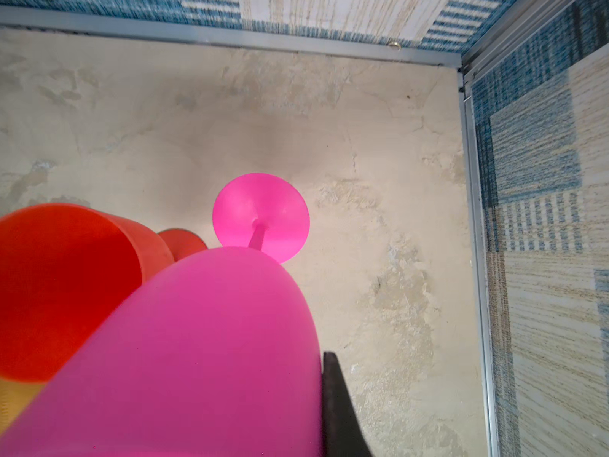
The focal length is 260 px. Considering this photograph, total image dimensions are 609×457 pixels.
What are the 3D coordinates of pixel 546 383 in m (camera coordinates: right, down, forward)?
(0.317, 0.189, 0.317)

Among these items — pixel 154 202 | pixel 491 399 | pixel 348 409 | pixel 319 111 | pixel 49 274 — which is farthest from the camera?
pixel 491 399

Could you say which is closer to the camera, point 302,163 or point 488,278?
point 302,163

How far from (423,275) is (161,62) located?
41.2 centimetres

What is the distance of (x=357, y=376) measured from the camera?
31.8 centimetres

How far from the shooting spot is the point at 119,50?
1.024ft

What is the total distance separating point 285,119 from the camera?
0.330 m

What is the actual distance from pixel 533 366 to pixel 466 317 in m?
0.109

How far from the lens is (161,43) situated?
0.319m

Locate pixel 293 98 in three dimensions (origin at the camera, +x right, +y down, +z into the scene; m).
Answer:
(-0.013, -0.157, 0.333)

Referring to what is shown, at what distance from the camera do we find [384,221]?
33.5cm

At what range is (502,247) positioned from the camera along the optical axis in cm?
37.1

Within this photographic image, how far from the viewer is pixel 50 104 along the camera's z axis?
300 millimetres

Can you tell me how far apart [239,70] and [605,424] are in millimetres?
563

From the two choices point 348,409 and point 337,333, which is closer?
point 348,409

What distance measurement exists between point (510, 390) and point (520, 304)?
0.420 ft

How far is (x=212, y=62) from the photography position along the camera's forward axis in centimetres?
32.4

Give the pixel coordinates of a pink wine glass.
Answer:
[197,355]
